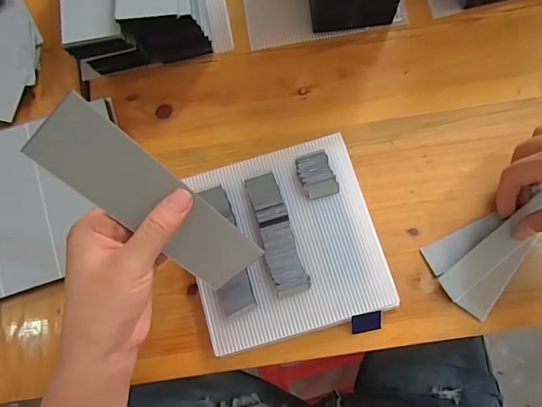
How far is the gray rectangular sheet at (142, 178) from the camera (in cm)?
25.1
